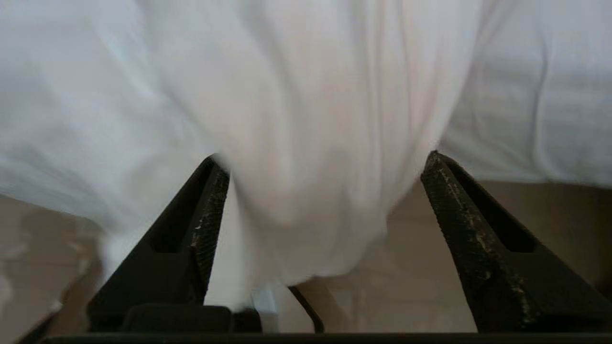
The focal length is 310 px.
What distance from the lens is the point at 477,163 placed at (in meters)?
0.458
